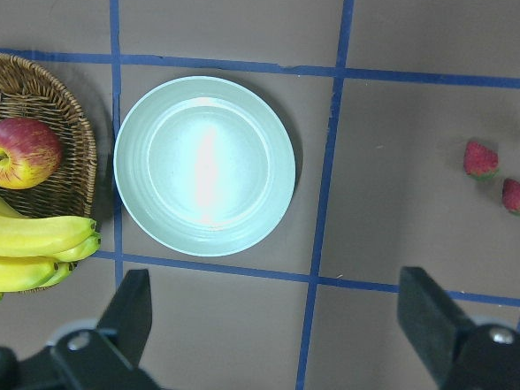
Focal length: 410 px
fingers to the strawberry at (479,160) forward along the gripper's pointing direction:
254 millimetres
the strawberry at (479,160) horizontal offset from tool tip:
right by 213 millimetres
